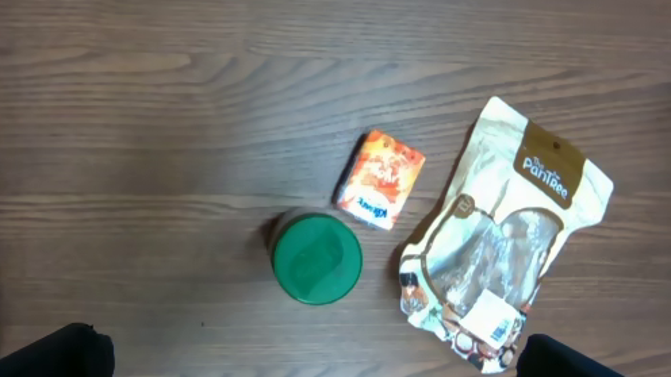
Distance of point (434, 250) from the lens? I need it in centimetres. Roughly 40.1 cm.
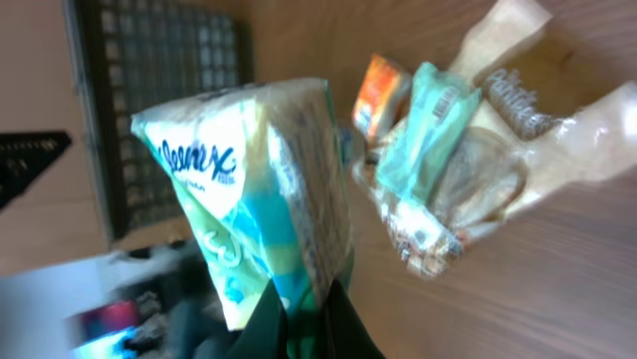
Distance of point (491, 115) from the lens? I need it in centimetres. Roughly 25.9 cm.
